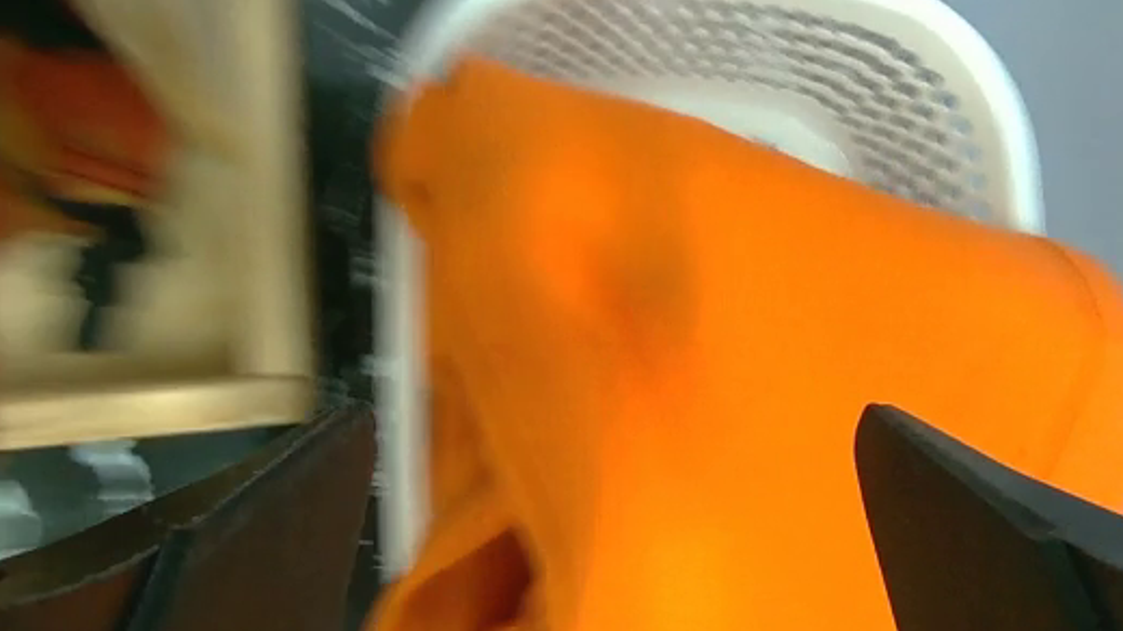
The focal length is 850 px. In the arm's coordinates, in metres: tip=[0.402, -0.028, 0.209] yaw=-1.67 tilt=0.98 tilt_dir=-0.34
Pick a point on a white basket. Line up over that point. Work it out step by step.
White basket: at (823, 59)
Spot straight below the gripper: (507, 408)
Error right in the picture ~ 0.144 m
Error up in the picture ~ 0.139 m
Picture right, in the arm's axes = (cos(yaw), sin(yaw)) = (cos(-1.67), sin(-1.67)) = (-0.099, -0.995)
Picture up, in the arm's axes = (-sin(yaw), cos(yaw)) = (0.995, -0.099)
Move = error right * picture right + error up * picture up = 0.144 * (-0.099, -0.995) + 0.139 * (0.995, -0.099) = (0.124, -0.157) m
Goal = tip + move = (0.402, -0.028) + (0.124, -0.157) = (0.526, -0.185) m
Length of the move = sqrt(0.124**2 + (-0.157)**2) = 0.200 m
Lined up before moving (within 0.02 m)? 0.200 >= 0.02, so no
